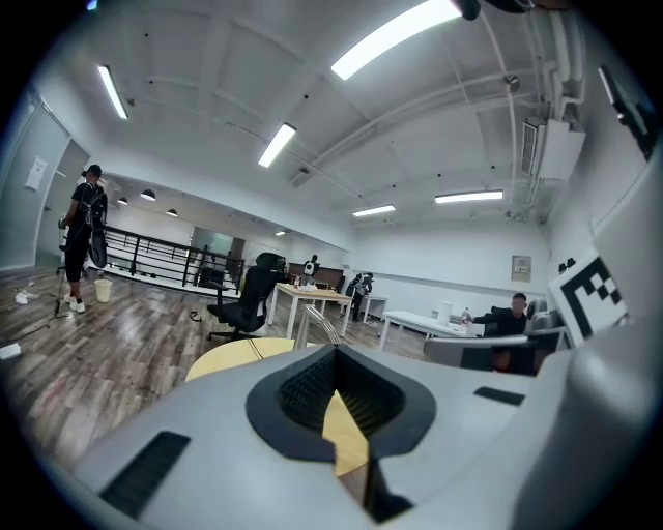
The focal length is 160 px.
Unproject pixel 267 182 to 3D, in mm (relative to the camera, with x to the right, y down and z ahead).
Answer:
(-1789, -2258, 3723)

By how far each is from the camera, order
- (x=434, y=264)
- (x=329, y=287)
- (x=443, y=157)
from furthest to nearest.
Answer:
(x=329, y=287), (x=434, y=264), (x=443, y=157)

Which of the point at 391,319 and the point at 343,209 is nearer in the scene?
the point at 391,319

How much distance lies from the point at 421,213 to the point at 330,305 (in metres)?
4.203

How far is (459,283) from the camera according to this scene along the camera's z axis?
312.0cm

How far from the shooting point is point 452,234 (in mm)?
3385

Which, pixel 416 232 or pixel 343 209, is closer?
pixel 416 232

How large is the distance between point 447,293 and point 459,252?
1062 millimetres

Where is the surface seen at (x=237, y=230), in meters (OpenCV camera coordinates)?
(-3.636, -1.365, 5.265)

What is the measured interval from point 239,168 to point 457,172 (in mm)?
4872

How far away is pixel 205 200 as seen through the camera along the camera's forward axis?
291.5 cm

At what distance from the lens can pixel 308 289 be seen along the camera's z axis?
237.8cm

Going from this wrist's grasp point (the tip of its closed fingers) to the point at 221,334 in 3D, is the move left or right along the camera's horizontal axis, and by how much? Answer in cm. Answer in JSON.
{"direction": "left", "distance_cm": 131.7}

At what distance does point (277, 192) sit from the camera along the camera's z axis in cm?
392.3

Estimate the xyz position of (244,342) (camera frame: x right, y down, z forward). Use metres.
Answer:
(-0.379, 0.322, 0.573)

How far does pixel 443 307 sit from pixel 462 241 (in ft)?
8.909

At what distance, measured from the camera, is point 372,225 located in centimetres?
524.3

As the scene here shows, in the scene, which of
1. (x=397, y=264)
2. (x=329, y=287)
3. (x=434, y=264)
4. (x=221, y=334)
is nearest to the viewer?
(x=221, y=334)

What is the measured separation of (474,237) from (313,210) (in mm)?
4499

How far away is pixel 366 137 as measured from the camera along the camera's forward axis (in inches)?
91.19

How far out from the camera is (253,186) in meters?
3.513

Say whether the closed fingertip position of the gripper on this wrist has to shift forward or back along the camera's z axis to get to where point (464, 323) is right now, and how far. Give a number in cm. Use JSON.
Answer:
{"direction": "forward", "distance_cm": 138.0}

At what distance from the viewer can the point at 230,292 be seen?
3621 millimetres

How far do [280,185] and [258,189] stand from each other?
2.075 ft

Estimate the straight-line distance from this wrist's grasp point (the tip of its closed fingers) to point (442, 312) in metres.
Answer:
1.951

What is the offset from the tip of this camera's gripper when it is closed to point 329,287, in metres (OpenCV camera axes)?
(-0.191, 0.802, 6.246)

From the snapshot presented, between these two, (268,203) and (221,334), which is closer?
(221,334)
